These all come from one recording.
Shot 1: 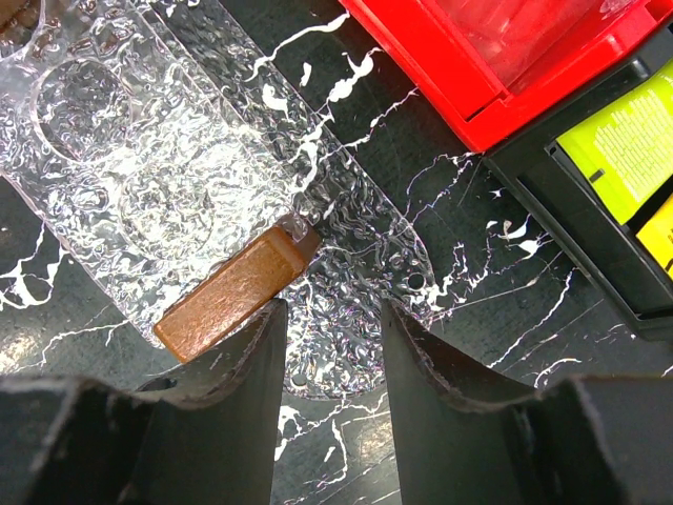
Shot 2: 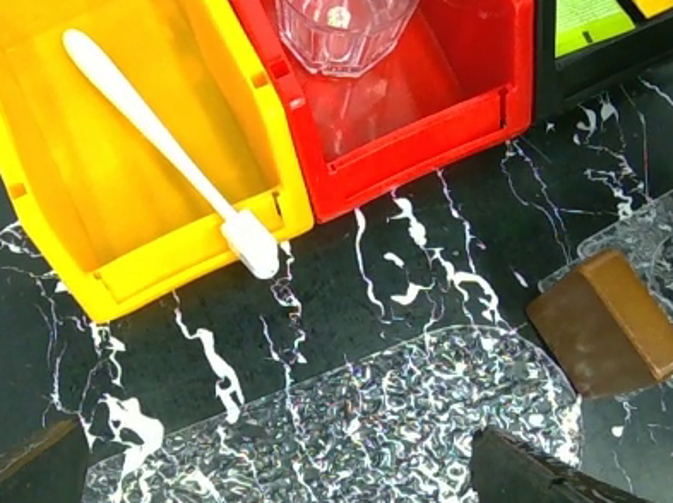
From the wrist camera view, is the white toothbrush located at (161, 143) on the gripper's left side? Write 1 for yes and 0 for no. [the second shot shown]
1

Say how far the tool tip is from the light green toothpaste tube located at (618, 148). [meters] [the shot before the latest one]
0.133 m from the fingertips.

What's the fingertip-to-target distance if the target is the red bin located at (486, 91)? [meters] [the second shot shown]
It's 0.249 m.

